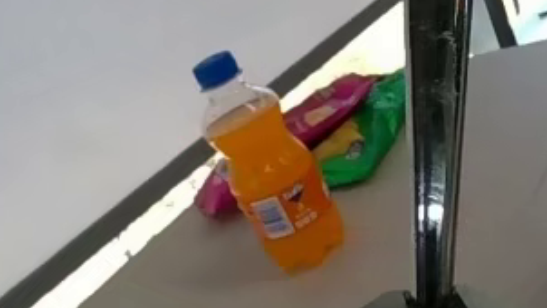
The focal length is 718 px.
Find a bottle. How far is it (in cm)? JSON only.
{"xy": [267, 169], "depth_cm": 49.5}
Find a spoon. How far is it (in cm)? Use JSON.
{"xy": [435, 88], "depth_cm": 9.1}
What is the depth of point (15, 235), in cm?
81.5
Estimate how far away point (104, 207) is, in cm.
90.1
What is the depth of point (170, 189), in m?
0.97
